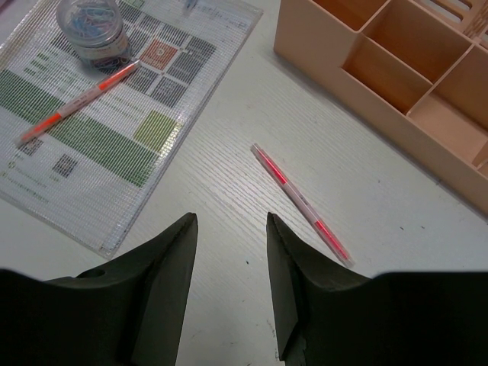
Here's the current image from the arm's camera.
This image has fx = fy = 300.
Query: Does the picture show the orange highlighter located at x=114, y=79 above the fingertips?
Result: yes
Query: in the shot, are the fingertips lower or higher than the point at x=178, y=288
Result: higher
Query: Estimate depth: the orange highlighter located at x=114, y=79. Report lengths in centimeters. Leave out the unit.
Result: 32.3
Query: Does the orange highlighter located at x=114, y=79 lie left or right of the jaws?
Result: left
